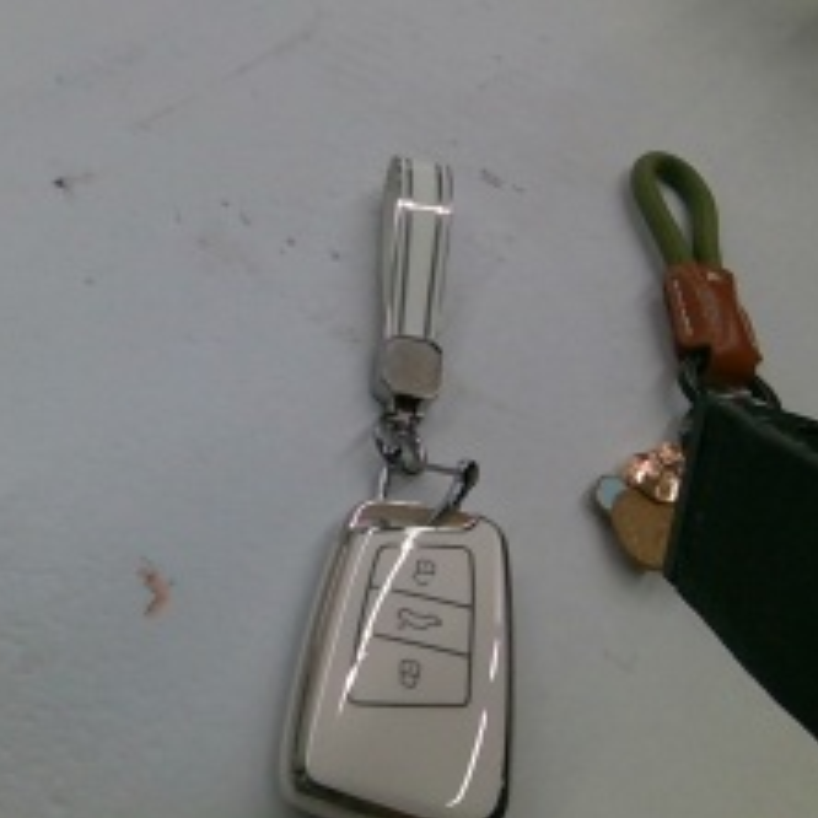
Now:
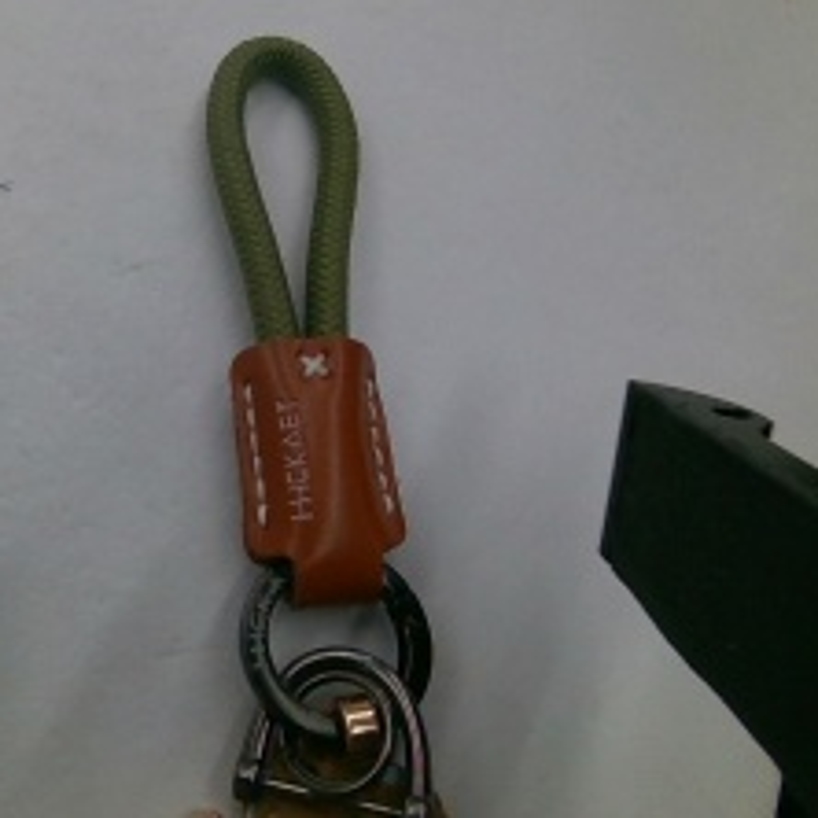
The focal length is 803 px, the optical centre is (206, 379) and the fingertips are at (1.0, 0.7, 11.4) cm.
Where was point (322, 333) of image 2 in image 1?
[709, 266]
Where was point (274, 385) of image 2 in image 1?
[691, 282]
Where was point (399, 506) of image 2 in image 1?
[757, 348]
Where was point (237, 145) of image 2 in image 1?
[654, 197]
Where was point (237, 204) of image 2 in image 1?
[655, 218]
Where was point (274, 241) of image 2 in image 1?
[675, 234]
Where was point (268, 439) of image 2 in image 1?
[690, 302]
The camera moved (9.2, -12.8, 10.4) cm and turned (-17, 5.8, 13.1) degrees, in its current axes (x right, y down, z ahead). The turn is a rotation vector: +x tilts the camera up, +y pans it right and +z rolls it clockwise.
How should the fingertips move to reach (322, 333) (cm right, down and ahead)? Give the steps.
In image 1: (709, 266)
Lens distortion: small
Corrected for the turn = (709, 266) rotated by (17, -5.8, -13.1) degrees = (583, -92)
Parallax in y = -92 - 333 = -425 px
Pixels from centre = -92 - 379 = -471 px
Depth = (focal length * move down - pixels from centre * move ahead) / parallax = (803 * (-12.8) - (-471) * 10.4) / (-425) = (-10278.4 - (-4898.4)) / (-425) = -5380 / (-425) = 12.7 cm
Right of the camera = (x - centre x) * depth / focal length = (322 - 206) * 12.7 / 803 = 1.8 cm
Down from the camera = (y - centre y) * depth / focal length = (333 - 379) * 12.7 / 803 = -0.7 cm
From the fingertips = (right, down, depth) - fingertips = (1.8, -0.7, 12.7) - (1.0, 0.7, 11.4) = (0.8, -1.4, 1.3) cm
Between the fingers? no
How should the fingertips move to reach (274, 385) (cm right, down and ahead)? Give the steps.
In image 1: (691, 282)
Lens distortion: small
Corrected for the turn = (691, 282) rotated by (17, -5.8, -13.1) degrees = (566, -70)
Parallax in y = -70 - 385 = -455 px
Pixels from centre = -70 - 379 = -449 px
Depth = (focal length * move down - pixels from centre * move ahead) / parallax = (803 * (-12.8) - (-449) * 10.4) / (-455) = (-10278.4 - (-4669.6)) / (-455) = -5608.8 / (-455) = 12.3 cm
Right of the camera = (x - centre x) * depth / focal length = (274 - 206) * 12.3 / 803 = 1.0 cm
Down from the camera = (y - centre y) * depth / focal length = (385 - 379) * 12.3 / 803 = 0.1 cm
From the fingertips = (right, down, depth) - fingertips = (1.0, 0.1, 12.3) - (1.0, 0.7, 11.4) = (0.0, -0.6, 0.9) cm
Between the fingers? maybe
